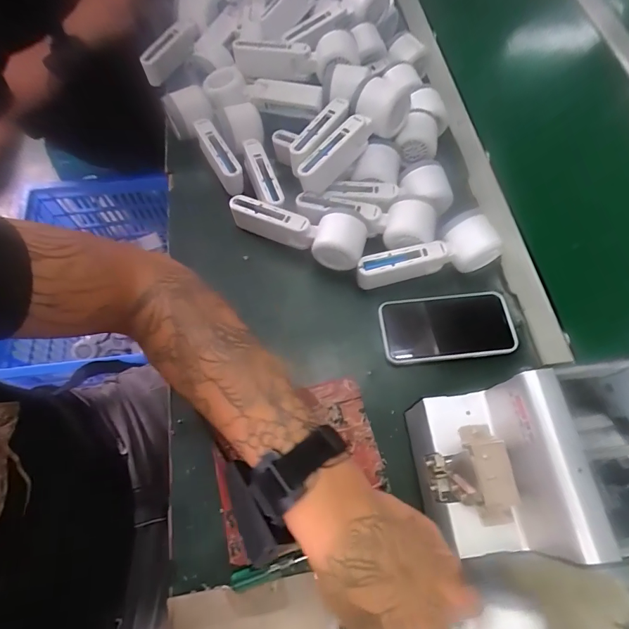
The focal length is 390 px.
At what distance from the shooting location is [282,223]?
449mm

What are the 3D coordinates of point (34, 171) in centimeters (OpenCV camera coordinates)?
(-92.3, -47.2, 130.0)

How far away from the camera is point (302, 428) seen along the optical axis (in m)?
0.27

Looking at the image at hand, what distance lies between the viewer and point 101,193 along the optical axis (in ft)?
2.95

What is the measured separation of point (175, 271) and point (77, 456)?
0.823 feet

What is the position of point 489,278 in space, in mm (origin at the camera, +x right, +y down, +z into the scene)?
(203, -41, 456)

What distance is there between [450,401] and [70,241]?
0.32 meters

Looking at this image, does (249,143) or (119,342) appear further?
(119,342)

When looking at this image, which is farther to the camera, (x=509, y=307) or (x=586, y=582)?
(x=509, y=307)

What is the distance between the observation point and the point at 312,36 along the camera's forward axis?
0.51 meters

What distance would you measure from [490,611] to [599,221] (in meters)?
1.09

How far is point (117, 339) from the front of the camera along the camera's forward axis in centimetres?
96.5

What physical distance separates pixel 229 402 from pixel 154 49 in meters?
0.49

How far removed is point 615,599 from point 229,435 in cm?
36.7

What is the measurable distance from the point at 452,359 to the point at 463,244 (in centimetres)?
12.9

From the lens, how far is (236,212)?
0.46 meters

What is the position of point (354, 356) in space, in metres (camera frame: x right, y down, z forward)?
(0.045, 0.046, 0.434)

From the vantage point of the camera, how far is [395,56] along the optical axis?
0.54 metres

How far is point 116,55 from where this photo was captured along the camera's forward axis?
532mm

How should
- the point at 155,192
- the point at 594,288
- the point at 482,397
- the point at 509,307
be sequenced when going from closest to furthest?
the point at 482,397 → the point at 509,307 → the point at 155,192 → the point at 594,288

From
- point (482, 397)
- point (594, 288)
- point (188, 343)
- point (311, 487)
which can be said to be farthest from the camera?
point (594, 288)

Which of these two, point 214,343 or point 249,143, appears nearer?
point 214,343

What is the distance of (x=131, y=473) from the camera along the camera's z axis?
0.47 metres
